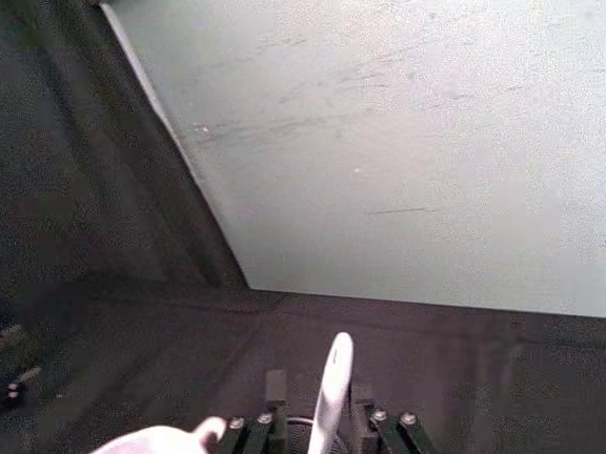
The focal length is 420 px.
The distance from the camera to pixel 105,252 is 92.9 cm.
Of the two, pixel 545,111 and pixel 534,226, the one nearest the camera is pixel 545,111.
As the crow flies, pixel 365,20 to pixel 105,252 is 72.5 cm.
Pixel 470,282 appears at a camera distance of 78.3 cm.
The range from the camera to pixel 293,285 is 103.4 cm.
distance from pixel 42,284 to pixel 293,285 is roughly 55.9 cm
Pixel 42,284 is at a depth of 85.7 cm.
